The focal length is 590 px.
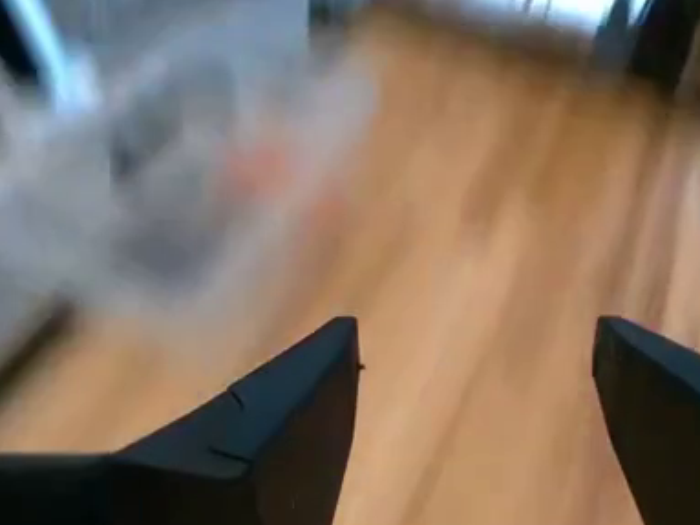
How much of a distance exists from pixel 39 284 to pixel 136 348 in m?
0.113

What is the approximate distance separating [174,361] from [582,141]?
0.477m

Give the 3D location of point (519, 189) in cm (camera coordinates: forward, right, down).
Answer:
(59.9, 17.7, -7.6)

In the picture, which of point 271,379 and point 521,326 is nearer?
point 271,379

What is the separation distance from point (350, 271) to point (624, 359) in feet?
1.517

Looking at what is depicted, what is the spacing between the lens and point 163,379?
49.6 centimetres

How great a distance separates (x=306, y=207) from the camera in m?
0.589

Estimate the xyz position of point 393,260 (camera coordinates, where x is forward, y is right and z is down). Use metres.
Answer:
(0.553, 0.042, -0.002)

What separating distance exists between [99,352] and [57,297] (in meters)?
0.066

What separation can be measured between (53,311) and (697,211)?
0.616 metres

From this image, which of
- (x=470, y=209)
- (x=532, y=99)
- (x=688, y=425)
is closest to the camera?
(x=688, y=425)

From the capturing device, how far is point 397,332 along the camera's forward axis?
518 millimetres

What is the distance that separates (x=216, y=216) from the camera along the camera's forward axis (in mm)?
588

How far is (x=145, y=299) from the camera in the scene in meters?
0.537

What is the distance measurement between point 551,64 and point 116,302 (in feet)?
1.868

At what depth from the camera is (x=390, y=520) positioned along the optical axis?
0.435 metres

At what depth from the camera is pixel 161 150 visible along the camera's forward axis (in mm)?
641

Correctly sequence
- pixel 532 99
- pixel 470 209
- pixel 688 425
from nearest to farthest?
pixel 688 425 → pixel 470 209 → pixel 532 99

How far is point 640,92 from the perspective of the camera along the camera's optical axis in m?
0.688

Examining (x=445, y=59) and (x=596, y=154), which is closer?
(x=596, y=154)

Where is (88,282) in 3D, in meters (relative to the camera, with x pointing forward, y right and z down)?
(0.546, -0.229, 0.017)

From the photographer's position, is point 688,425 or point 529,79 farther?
point 529,79

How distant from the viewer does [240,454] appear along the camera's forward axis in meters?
0.062
